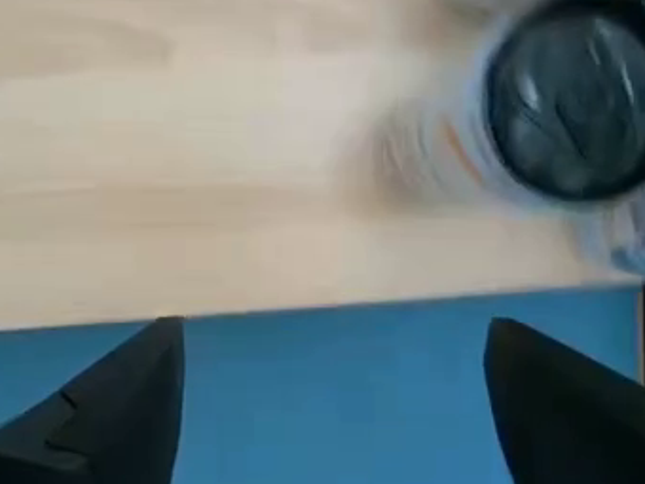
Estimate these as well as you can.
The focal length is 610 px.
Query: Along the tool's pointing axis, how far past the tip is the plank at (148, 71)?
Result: 21.1 centimeters
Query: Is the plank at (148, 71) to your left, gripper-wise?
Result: yes
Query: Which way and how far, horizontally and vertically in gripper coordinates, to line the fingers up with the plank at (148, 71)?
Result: left by 7.7 centimeters and up by 2.9 centimeters
